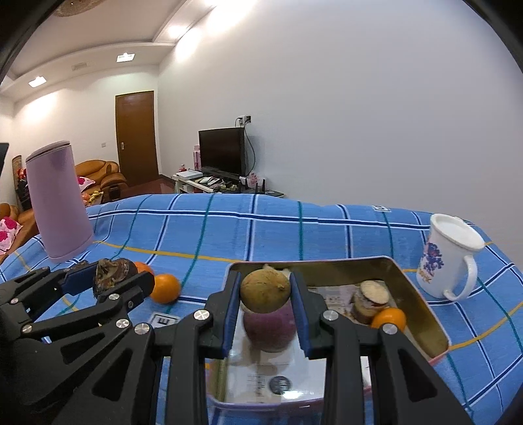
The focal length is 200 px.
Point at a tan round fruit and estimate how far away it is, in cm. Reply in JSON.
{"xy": [265, 288], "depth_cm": 10.5}
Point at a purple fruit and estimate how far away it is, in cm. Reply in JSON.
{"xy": [269, 332], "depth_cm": 14.1}
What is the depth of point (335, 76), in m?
0.980
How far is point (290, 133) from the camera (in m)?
1.406
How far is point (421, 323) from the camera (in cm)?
13.9
